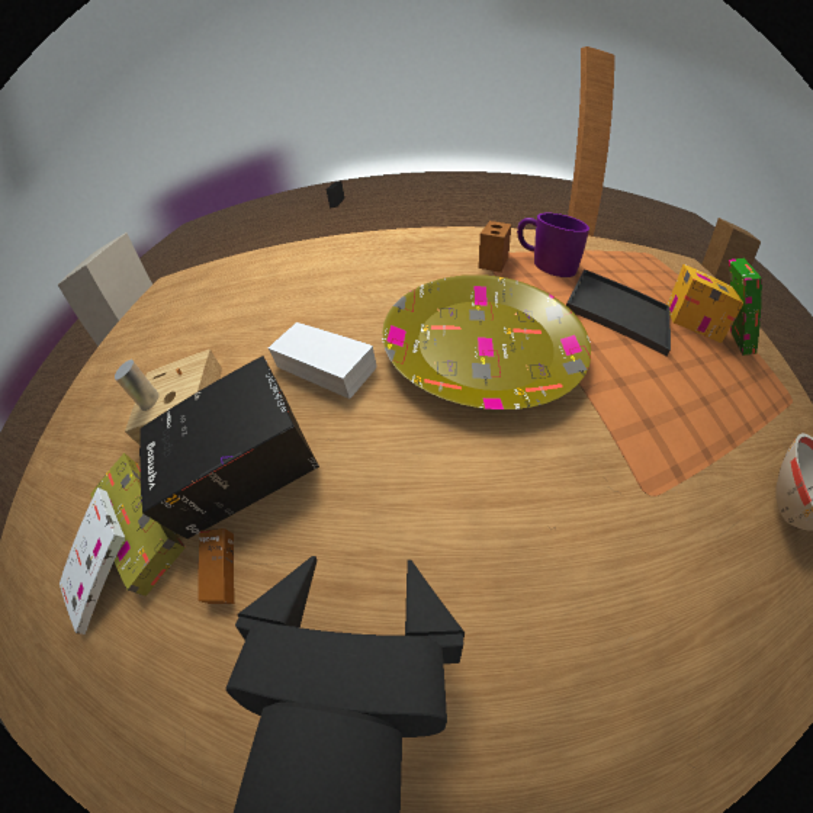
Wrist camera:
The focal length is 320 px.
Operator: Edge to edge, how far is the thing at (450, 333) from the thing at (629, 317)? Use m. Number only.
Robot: 0.022
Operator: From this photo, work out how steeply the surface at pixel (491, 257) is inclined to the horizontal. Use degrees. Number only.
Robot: 90
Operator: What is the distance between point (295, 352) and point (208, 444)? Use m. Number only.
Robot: 0.134
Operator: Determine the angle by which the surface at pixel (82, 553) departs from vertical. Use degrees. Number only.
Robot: 78
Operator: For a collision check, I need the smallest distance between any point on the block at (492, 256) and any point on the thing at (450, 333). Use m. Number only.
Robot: 0.054
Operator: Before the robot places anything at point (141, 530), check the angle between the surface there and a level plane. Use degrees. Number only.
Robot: 0
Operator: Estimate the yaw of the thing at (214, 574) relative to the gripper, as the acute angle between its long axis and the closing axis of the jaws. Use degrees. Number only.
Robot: 78
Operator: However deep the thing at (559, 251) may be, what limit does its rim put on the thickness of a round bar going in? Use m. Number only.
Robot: 0.072
